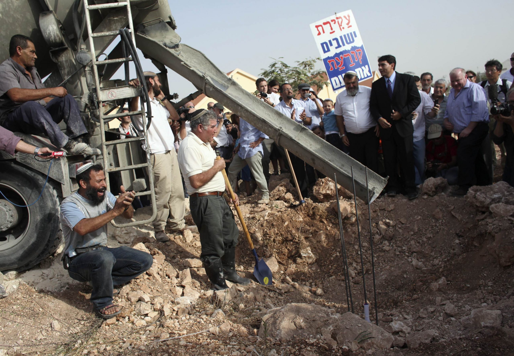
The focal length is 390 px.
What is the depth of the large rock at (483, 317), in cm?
320.9
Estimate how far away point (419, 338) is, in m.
3.152
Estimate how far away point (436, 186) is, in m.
5.578
